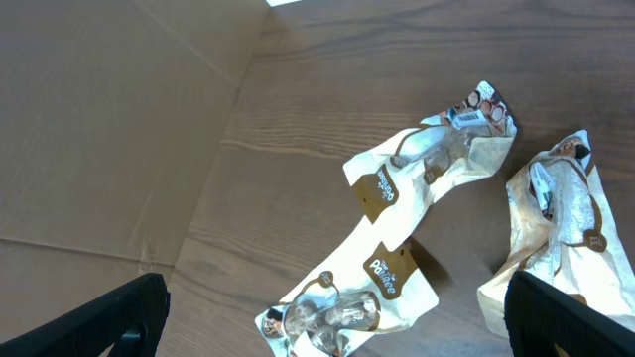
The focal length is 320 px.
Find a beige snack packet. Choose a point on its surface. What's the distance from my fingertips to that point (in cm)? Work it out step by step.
Where the fingertips would meet: at (316, 293), depth: about 9.5 cm
Beige snack packet: at (446, 153), depth: about 39.7 cm
Forward = object depth - fingertip depth = 39.7 - 9.5 = 30.2 cm
Right of the fingertips: about 15.8 cm
Down from the fingertips: about -6.6 cm
Total distance = sqrt(forward^2 + right^2 + down^2) = sqrt(30.2^2 + 15.8^2 + (-6.6)^2) = 34.7 cm
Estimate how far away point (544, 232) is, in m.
0.322
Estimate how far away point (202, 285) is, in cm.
55.7
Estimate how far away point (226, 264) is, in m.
0.546
